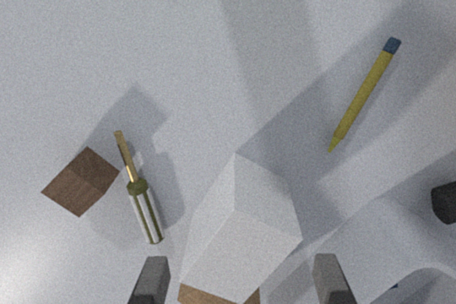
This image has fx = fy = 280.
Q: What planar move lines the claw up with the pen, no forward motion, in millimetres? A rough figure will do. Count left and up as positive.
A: [-98, +51]
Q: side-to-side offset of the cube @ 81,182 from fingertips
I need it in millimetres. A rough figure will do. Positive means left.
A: +126
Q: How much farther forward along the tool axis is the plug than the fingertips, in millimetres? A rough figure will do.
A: 106
